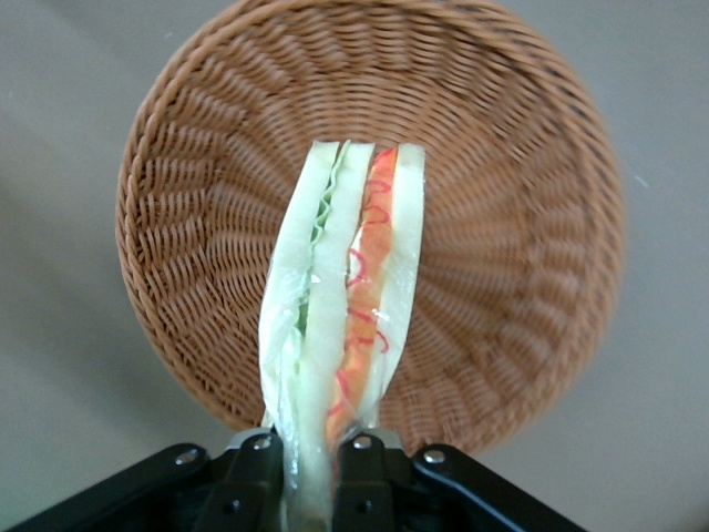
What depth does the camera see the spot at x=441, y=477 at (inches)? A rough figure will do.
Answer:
4 in.
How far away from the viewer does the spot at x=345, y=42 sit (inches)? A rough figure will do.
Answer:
10 in.
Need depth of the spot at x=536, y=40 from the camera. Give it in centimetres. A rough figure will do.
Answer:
21 cm.
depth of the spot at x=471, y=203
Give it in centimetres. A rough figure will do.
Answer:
27 cm.
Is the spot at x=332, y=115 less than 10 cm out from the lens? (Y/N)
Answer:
N.
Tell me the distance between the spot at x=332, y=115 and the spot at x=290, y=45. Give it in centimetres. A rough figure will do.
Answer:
5 cm.
